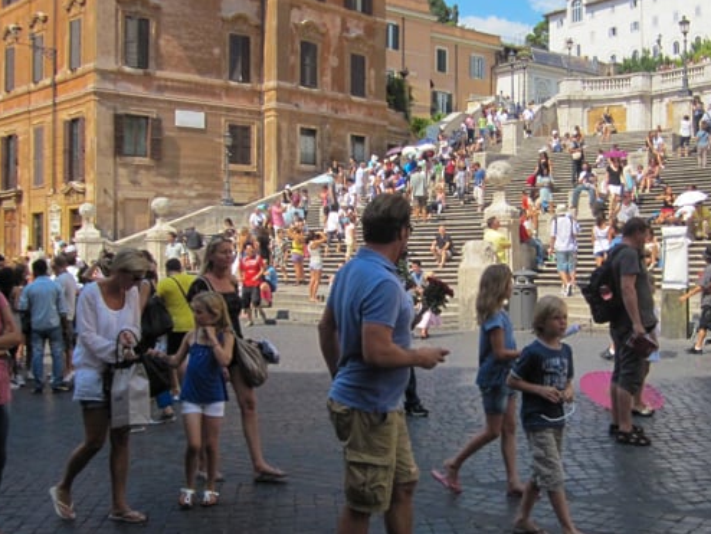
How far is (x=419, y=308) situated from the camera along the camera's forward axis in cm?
1613

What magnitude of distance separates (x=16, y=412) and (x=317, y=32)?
30222mm

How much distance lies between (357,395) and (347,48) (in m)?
36.9

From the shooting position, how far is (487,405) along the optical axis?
624 cm

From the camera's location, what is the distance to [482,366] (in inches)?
243

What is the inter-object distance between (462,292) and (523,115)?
68.6ft

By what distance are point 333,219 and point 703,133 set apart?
10.8 m

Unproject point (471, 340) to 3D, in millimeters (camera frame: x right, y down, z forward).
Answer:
(2051, 1297, 16238)

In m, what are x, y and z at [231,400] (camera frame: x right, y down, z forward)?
(-1.46, 1.58, 11.02)

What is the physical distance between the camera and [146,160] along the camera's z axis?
3503 centimetres

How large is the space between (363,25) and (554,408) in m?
37.0

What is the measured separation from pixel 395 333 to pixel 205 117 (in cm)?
3311

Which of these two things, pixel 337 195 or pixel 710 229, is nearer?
pixel 710 229

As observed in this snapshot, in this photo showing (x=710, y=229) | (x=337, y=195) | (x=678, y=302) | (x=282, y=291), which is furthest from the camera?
(x=337, y=195)

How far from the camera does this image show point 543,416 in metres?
5.18

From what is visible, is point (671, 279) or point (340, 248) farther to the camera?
point (340, 248)

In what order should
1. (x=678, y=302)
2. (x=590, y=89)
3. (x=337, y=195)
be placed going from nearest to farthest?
1. (x=678, y=302)
2. (x=337, y=195)
3. (x=590, y=89)

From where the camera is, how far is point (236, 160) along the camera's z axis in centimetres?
3704

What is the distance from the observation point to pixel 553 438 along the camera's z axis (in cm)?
515

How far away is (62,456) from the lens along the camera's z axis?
319 inches

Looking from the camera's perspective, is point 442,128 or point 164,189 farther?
point 442,128

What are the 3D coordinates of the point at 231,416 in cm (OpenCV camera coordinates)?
(-131, 158, 988)

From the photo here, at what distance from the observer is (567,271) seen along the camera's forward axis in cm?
1859
